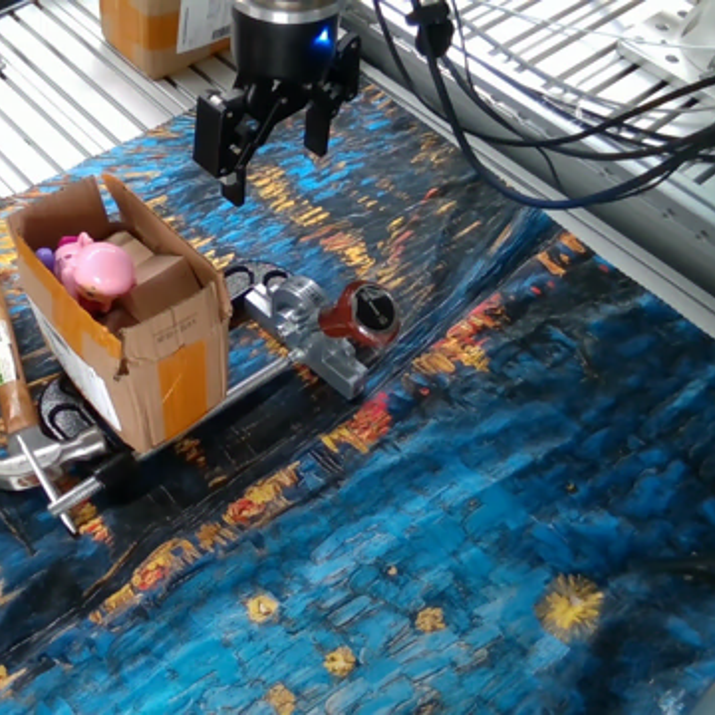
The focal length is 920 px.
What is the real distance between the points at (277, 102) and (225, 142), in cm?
4.7
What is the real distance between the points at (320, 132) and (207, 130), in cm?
12.6
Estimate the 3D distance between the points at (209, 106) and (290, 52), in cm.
6.8
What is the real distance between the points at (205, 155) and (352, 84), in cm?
13.7
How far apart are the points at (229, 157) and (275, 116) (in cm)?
4.5
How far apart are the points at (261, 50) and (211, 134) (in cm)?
6.8
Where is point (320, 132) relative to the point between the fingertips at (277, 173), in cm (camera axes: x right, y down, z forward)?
3.5, -3.3, -0.3
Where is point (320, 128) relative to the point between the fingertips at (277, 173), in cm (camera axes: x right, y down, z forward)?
3.5, -3.6, -0.5
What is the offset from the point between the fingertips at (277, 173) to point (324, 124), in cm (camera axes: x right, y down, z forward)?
3.8, -3.7, -1.2
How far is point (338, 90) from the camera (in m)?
0.73
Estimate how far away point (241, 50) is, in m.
0.63
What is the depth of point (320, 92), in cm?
68.9
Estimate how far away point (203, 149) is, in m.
0.68
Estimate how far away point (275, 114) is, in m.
0.67
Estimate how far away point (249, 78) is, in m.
0.64
